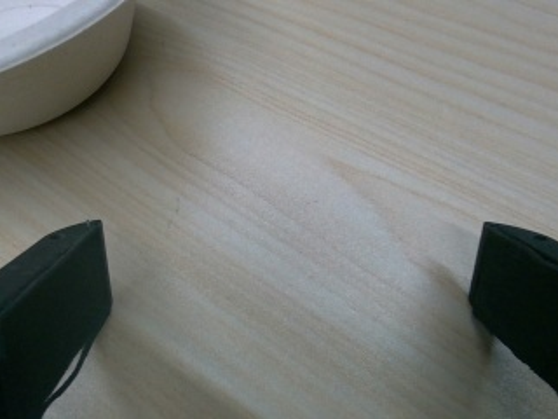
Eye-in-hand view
pixel (x=105, y=154) camera depth (m): 0.113
pixel (x=32, y=395) z distance from camera (m): 0.056
closer one (pixel (x=13, y=156), pixel (x=295, y=68)): pixel (x=13, y=156)
spatial distance pixel (x=105, y=154) to pixel (x=185, y=381) (m): 0.070
pixel (x=511, y=329) z distance from camera (m): 0.077
true distance pixel (x=511, y=329) to pixel (x=295, y=68) (m): 0.100
